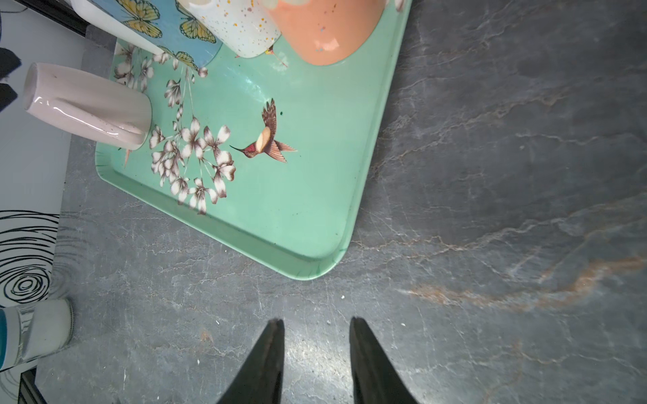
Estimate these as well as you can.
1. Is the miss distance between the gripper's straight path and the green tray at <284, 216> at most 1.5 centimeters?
no
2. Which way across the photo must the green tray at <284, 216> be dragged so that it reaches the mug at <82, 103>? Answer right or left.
left
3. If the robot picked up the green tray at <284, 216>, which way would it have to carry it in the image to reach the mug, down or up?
up
